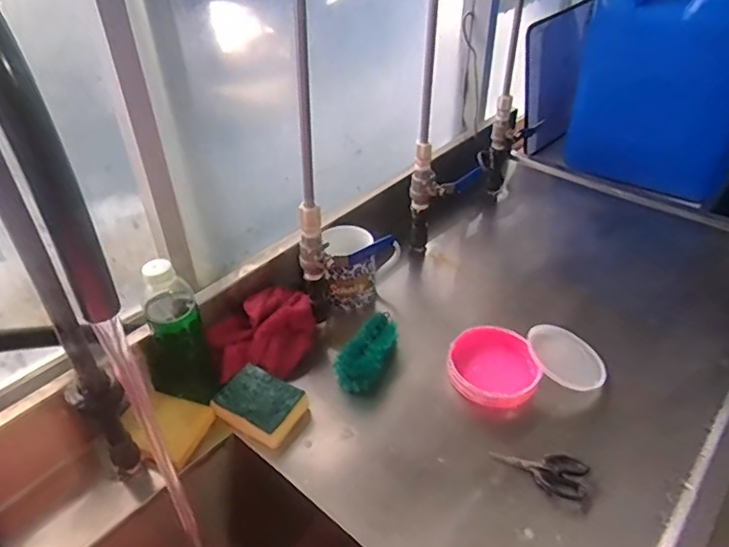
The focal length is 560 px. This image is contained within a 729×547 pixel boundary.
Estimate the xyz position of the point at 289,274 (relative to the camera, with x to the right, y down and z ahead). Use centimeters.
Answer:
(-11.0, 0.2, 81.6)

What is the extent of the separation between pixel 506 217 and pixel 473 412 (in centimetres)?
50.8

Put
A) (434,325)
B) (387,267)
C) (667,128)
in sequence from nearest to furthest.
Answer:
1. (387,267)
2. (434,325)
3. (667,128)

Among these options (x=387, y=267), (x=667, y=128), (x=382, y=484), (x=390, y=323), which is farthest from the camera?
(x=667, y=128)

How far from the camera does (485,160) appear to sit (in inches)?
42.25

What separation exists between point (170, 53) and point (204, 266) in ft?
0.939

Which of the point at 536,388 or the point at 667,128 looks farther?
the point at 667,128

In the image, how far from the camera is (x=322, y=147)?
1012mm

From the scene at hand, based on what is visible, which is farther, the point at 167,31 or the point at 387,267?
the point at 387,267

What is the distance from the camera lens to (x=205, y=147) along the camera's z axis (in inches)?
31.15

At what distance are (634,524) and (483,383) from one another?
23.8 cm

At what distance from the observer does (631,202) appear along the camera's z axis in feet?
3.479

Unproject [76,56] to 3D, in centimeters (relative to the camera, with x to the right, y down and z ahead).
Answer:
(-31.7, -23.9, 61.6)

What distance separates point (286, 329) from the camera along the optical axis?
2.478 feet

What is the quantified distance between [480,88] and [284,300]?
0.640m

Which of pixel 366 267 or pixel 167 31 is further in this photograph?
pixel 366 267

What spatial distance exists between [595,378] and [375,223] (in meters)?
0.413

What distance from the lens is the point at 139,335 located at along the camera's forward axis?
0.671m

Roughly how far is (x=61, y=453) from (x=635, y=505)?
664 millimetres

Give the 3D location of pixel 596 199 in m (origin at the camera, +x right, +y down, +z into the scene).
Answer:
(0.453, -0.145, 1.092)

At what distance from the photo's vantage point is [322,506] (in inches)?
24.15

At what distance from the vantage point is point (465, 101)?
3.788 feet

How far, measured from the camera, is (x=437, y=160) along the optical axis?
1.151 m
